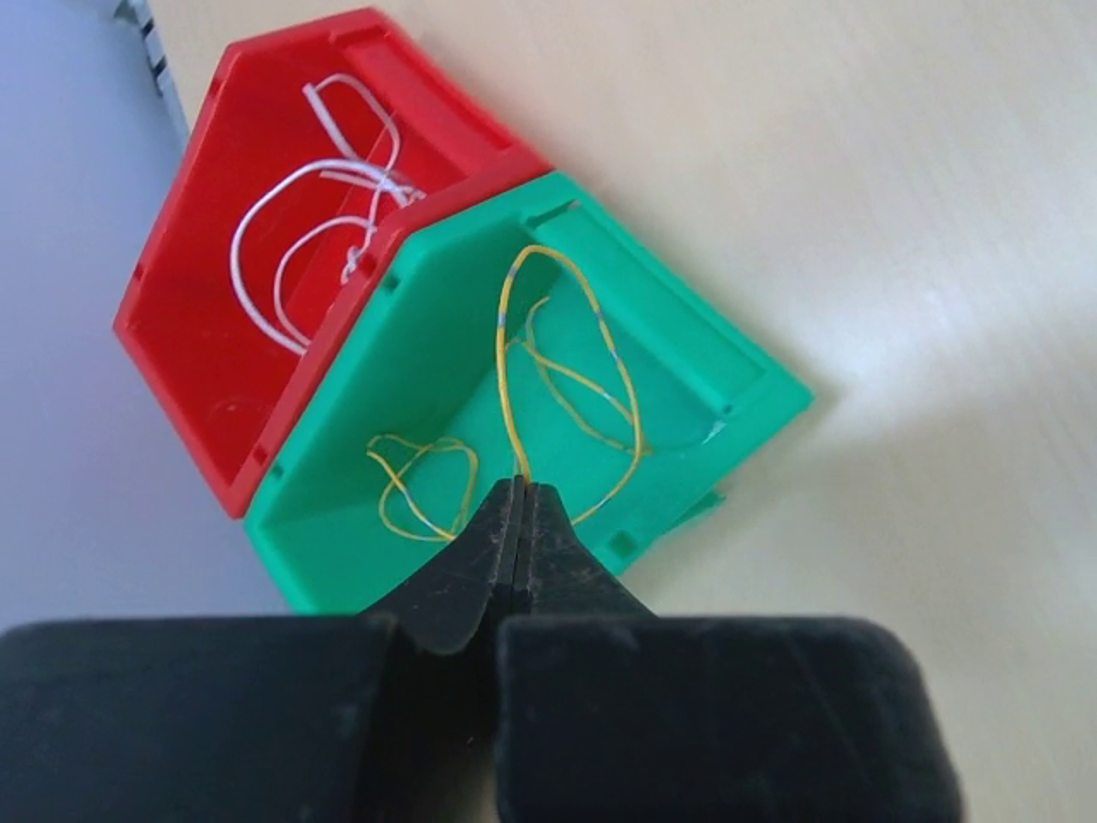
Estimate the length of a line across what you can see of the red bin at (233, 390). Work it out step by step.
True size ~ 17.8 cm
Edge pixels: (147, 380), (430, 62)
Size in the image = sqrt((430 - 147)**2 + (380 - 62)**2) = 426 px
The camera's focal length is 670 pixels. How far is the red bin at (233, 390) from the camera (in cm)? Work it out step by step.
Depth = focal length * true size / size in the image = 670 * 17.8 / 426 = 28.0 cm
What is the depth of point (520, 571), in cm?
9.3
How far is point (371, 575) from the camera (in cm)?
26.8
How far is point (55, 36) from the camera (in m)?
0.411
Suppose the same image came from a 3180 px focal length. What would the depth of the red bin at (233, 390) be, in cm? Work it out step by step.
Depth = focal length * true size / size in the image = 3180 * 17.8 / 426 = 132.9 cm
